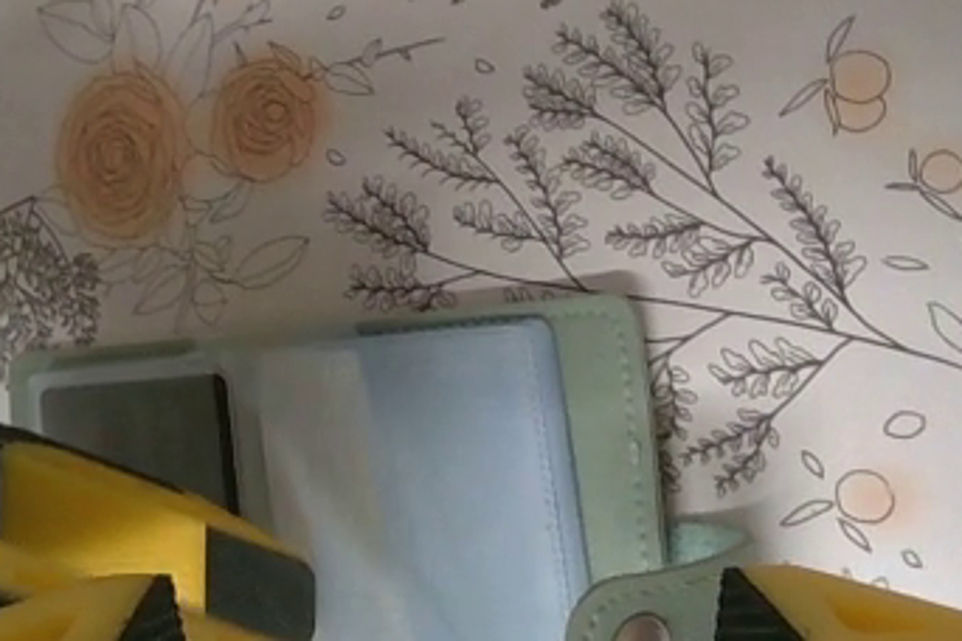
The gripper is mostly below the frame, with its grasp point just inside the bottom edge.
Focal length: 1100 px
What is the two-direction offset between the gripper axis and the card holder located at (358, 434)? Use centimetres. Left: 1.6 cm / down: 6.2 cm
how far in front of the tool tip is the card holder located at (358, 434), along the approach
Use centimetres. Around 10.8 cm
